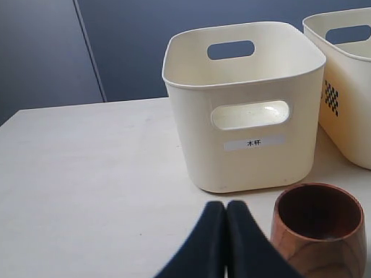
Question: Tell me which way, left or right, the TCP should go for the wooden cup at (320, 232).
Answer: I'd say right.

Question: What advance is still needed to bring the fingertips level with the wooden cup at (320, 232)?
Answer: Roughly 19.0 cm.

